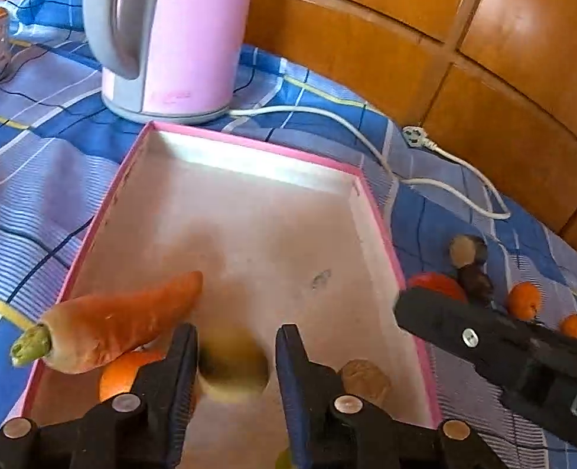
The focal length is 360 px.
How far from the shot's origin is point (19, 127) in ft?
0.86

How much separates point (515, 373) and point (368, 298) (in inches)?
6.70

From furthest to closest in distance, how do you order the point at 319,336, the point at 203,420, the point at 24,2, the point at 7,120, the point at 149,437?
the point at 24,2, the point at 7,120, the point at 319,336, the point at 203,420, the point at 149,437

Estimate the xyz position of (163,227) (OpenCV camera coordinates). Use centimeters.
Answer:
(-8.2, -0.5, 22.8)

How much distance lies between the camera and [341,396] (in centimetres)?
8.2

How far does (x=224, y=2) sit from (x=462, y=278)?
324mm

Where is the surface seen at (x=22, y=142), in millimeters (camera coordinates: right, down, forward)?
(-230, -83, 249)

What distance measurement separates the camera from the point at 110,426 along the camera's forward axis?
0.208 ft

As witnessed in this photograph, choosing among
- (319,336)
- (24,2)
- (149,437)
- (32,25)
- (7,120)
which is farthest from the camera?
(32,25)

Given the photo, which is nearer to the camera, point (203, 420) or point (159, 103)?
point (203, 420)

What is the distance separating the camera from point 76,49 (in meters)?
0.40

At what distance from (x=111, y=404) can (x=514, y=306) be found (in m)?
0.36

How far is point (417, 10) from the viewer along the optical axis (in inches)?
16.08

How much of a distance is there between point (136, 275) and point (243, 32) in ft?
0.88

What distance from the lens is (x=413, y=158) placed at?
0.46 metres

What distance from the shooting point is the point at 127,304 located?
0.466ft

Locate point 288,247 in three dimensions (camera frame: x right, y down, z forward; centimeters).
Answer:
(0.0, 0.9, 25.5)

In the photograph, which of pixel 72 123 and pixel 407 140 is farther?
pixel 407 140

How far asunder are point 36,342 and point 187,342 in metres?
0.06

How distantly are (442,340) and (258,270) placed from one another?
0.14 metres

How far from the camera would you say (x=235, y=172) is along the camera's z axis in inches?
11.75

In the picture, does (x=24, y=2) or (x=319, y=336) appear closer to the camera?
(x=319, y=336)

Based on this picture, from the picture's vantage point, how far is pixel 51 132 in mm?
268
